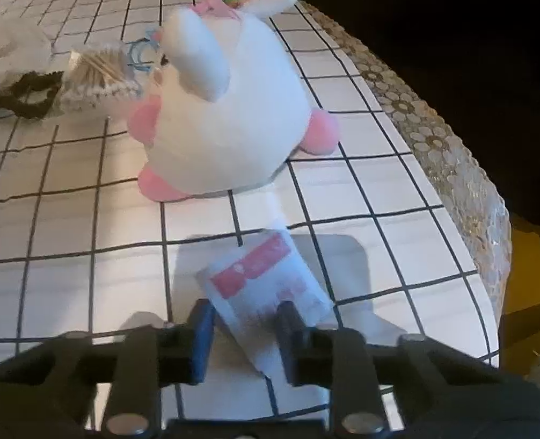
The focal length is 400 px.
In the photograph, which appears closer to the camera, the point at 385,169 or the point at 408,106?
the point at 385,169

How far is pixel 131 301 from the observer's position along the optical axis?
175 mm

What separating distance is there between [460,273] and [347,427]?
0.166 meters

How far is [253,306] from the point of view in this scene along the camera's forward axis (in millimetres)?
144

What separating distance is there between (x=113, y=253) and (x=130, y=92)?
0.403ft

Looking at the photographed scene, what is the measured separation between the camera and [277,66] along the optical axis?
184mm

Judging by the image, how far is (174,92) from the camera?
16.3 centimetres

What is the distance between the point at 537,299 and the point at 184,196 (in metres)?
0.456

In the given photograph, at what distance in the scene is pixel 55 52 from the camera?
31.9cm

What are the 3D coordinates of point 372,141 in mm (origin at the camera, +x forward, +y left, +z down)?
(258, -69, -52)

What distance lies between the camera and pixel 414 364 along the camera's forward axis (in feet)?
0.253

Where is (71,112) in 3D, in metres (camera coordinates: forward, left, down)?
(0.240, 0.133, -0.073)

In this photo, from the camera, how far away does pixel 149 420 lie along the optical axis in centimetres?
5.7

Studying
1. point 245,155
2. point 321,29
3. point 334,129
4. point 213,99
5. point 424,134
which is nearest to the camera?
point 213,99

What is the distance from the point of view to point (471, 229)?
0.218 metres

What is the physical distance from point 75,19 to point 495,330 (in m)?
0.478

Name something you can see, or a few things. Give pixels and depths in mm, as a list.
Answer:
- red-and-white packet (263, 282): 146 mm

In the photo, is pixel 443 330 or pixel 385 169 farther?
pixel 385 169
